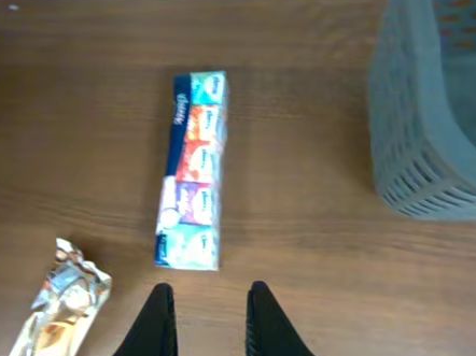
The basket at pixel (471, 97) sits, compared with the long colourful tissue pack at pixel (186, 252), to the right in the photo.
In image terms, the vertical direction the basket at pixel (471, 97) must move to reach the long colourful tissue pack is down.
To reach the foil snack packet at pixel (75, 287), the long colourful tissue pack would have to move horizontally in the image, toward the left.
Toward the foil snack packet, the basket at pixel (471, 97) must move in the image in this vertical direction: down.
